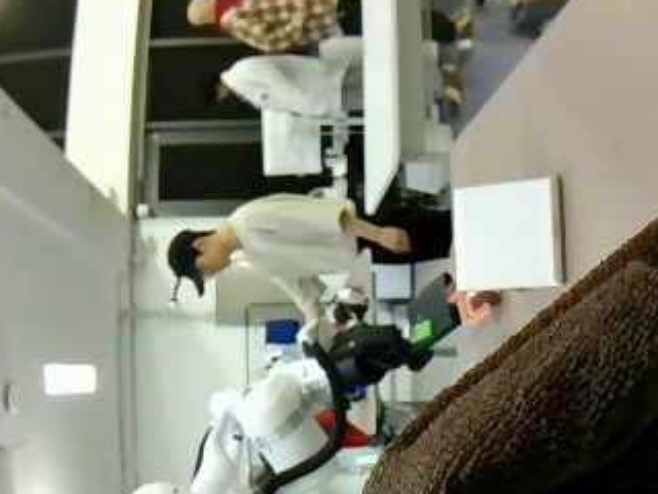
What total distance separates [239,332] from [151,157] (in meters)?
1.678

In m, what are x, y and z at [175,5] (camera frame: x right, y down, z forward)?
(-1.293, -2.059, 6.085)

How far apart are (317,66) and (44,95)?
2.453 meters

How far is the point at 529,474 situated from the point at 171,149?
20.933 ft

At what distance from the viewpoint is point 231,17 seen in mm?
4077

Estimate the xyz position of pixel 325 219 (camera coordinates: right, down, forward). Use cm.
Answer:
(-1.2, -9.9, 266.7)

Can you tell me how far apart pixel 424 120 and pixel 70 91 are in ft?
14.390

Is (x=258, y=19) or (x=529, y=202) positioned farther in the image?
(x=258, y=19)

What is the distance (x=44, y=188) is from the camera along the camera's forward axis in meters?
4.288

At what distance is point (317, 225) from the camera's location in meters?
2.652

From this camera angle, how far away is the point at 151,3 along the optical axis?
605.9 centimetres

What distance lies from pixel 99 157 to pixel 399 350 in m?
5.060

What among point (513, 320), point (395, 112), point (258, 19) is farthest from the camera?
point (258, 19)

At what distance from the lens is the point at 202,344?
5941 mm

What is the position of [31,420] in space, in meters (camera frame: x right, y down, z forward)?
(-1.623, 0.900, 3.793)

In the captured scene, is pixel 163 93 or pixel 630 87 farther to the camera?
pixel 163 93

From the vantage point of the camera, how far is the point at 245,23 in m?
4.069

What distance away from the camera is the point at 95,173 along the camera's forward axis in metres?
5.677

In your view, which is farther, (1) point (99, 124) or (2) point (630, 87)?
(1) point (99, 124)

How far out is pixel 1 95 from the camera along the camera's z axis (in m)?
3.620

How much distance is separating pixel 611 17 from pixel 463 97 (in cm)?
366.8

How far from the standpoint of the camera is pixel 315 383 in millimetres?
1085

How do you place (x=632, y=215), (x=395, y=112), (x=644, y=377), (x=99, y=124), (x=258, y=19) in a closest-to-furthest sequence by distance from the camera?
(x=644, y=377)
(x=632, y=215)
(x=395, y=112)
(x=258, y=19)
(x=99, y=124)
